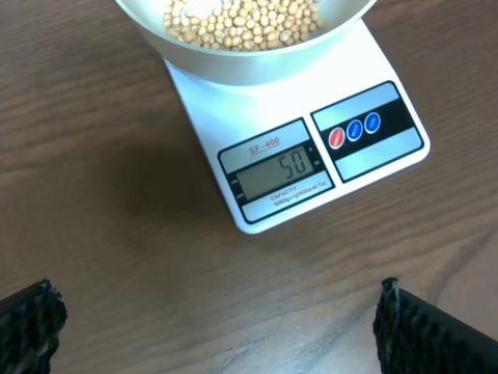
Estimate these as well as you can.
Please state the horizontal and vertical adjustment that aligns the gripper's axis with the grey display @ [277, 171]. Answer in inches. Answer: In the gripper's frame, pointing the fingers straight at the grey display @ [277, 171] calls for a shift of 1.6 inches right and 0.8 inches down.
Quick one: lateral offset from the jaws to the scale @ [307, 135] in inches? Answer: It comes to 2.4 inches right.
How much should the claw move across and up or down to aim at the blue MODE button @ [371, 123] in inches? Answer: Needs 4.3 inches right and 0.3 inches up to point at the blue MODE button @ [371, 123].
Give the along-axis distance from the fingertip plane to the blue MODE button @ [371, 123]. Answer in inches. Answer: 6.5 inches from the fingertips.
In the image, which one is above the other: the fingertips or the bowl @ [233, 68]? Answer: The bowl @ [233, 68] appears above the fingertips in the image.
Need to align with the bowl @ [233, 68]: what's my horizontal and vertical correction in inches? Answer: That's 0.3 inches right and 2.0 inches up.
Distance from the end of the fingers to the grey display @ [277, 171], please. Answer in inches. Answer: Approximately 5.9 inches.
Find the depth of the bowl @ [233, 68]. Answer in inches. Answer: About 7.1 inches.
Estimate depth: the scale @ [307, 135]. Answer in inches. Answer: Around 9.3 inches.
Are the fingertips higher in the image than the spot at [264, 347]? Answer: Yes.
